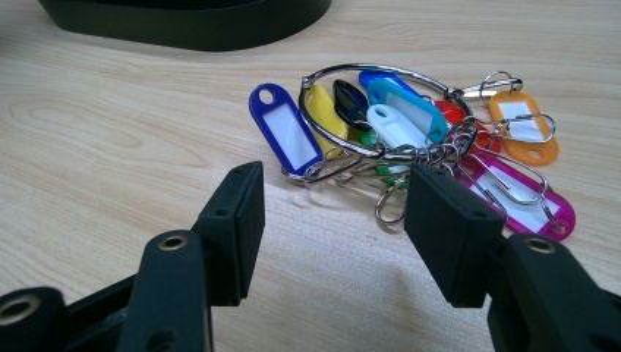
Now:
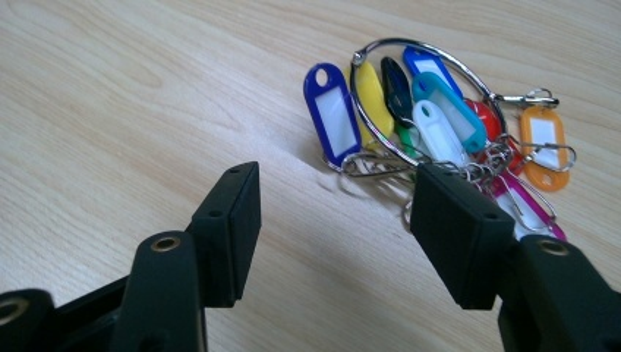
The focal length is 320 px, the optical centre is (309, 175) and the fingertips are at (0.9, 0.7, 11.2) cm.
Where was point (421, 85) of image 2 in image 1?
[375, 95]
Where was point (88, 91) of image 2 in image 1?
[78, 160]
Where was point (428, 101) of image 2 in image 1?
[382, 105]
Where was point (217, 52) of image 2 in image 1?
[190, 111]
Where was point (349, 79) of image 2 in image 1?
[298, 98]
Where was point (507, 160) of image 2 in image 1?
[473, 137]
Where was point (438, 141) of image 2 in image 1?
[397, 134]
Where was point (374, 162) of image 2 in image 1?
[337, 168]
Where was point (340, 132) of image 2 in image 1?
[296, 145]
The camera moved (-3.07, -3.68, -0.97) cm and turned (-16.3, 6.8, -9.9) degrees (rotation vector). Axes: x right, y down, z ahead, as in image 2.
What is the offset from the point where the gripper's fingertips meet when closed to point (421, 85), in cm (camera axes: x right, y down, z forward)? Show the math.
Match in image 1: (375, 95)
Lens distortion: small
Without the rotation = (375, 95) rotated by (16.3, -6.8, 9.9) degrees = (364, 2)
Disparity in y = 2 - 85 = -83 px
Pixels from centre = 2 - 175 = -173 px
Depth = (focal length × move down - pixels from centre × move ahead) / disparity = (320 × (-3.68) - (-173) × (-0.97)) / (-83) = (-1177.6 - 167.81) / (-83) = -1345.41 / (-83) = 16.2 cm
Right of the camera = (x - centre x) × depth / focal length = (421 - 309) × 16.2 / 320 = 5.7 cm
Down from the camera = (y - centre y) × depth / focal length = (85 - 175) × 16.2 / 320 = -4.6 cm
From the fingertips = (right, down, depth) - fingertips = (5.7, -4.6, 16.2) - (0.9, 0.7, 11.2) = (4.8, -5.3, 5.0) cm
Between the fingers? no
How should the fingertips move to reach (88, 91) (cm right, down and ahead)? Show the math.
Match in image 1: (78, 160)
Lens distortion: small
Without the rotation = (78, 160) rotated by (16.3, -6.8, 9.9) degrees = (8, 6)
Disparity in y = 6 - 91 = -85 px
Pixels from centre = 6 - 175 = -169 px
Depth = (focal length × move down - pixels from centre × move ahead) / disparity = (320 × (-3.68) - (-169) × (-0.97)) / (-85) = (-1177.6 - 163.93) / (-85) = -1341.53 / (-85) = 15.8 cm
Right of the camera ≈ -11.1 cm
Down from the camera ≈ -4.2 cm
From the fingertips = (right, down, depth) - fingertips = (-11.1, -4.2, 15.8) - (0.9, 0.7, 11.2) = (-12.0, -4.9, 4.6) cm
Between the fingers? no
